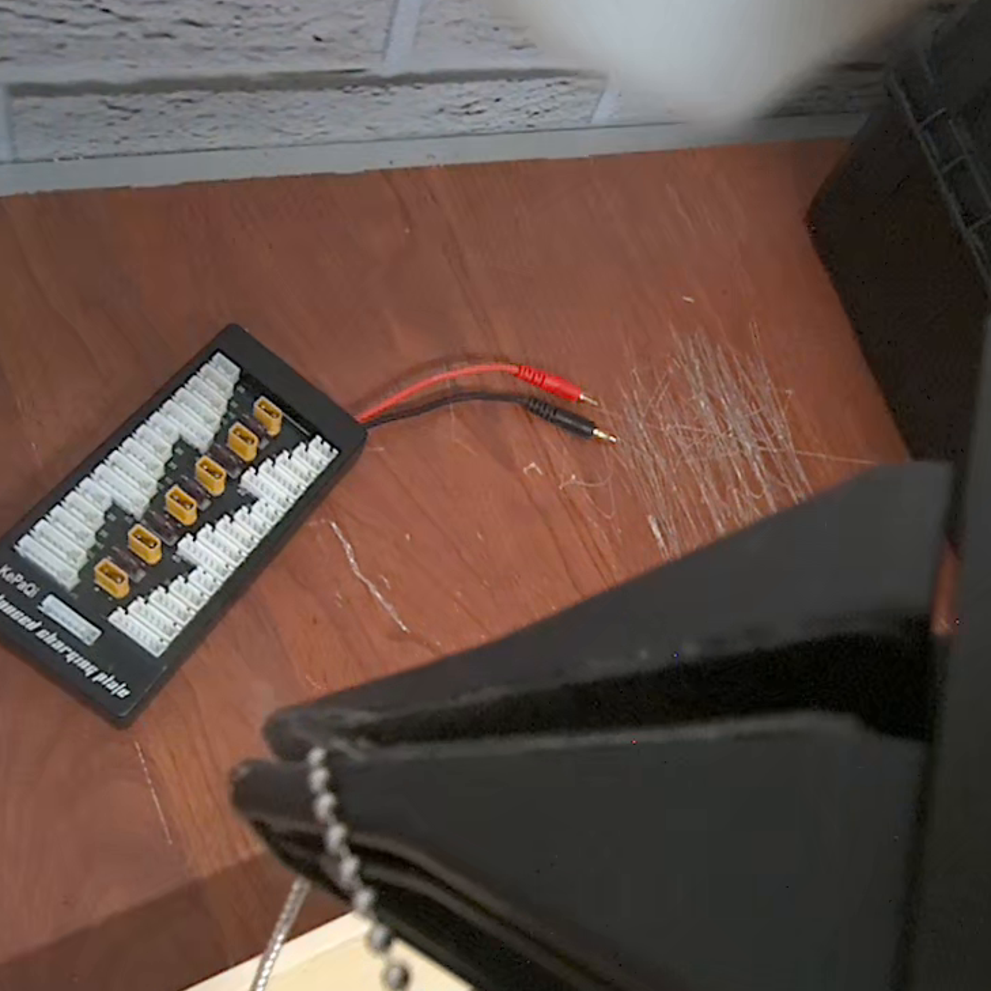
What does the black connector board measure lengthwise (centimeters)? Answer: 14.1 centimeters.
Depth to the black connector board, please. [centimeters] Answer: 32.1 centimeters.
